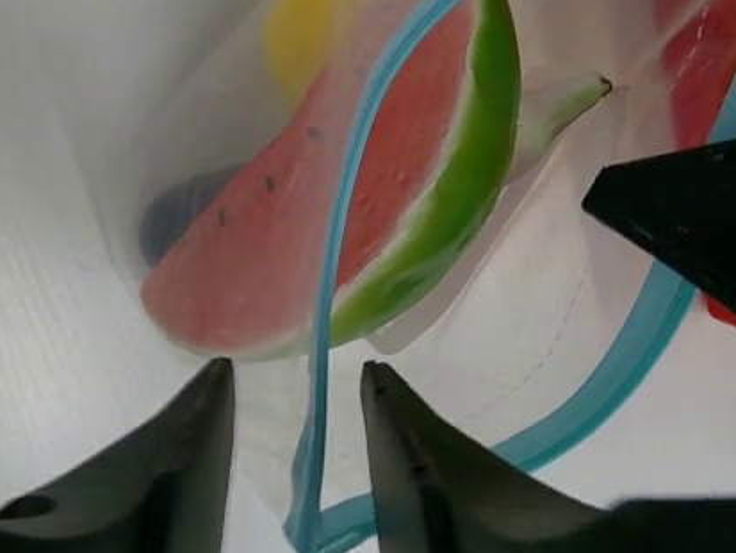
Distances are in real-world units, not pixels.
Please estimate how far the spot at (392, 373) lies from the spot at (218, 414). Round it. About 4 cm
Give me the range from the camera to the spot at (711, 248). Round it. About 17 cm
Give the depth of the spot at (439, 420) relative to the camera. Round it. About 11 cm
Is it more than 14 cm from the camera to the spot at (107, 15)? Yep
